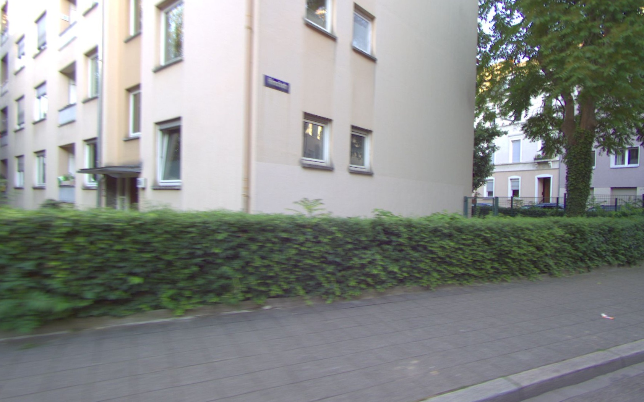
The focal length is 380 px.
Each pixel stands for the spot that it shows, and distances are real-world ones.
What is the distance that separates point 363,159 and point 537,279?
15.5 ft

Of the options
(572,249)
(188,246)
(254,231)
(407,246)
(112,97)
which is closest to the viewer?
(188,246)

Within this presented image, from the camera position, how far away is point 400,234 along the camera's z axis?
19.2 ft

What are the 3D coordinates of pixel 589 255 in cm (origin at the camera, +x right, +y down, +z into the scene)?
(581, 115, 816)

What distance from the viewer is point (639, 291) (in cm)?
602

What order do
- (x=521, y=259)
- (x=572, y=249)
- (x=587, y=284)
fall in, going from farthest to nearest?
(x=572, y=249) > (x=521, y=259) > (x=587, y=284)

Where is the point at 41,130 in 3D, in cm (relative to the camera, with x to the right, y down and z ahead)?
(-1176, -283, 1583)

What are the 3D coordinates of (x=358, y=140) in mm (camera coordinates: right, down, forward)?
(941, -1491, 9632)

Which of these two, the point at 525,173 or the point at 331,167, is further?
the point at 525,173

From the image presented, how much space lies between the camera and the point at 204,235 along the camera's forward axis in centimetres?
451

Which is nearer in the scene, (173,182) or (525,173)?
(173,182)

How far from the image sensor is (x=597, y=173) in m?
28.8

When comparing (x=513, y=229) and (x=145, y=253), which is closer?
(x=145, y=253)

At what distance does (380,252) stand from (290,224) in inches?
63.8

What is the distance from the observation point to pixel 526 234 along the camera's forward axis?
709cm

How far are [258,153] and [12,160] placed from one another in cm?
1966

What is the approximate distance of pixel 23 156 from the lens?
17970 mm

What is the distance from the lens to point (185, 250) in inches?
173

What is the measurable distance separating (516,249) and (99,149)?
1160cm

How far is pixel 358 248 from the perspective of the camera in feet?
18.0

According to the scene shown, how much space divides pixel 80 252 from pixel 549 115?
19891 millimetres

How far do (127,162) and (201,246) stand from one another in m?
7.78

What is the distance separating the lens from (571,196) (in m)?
12.7
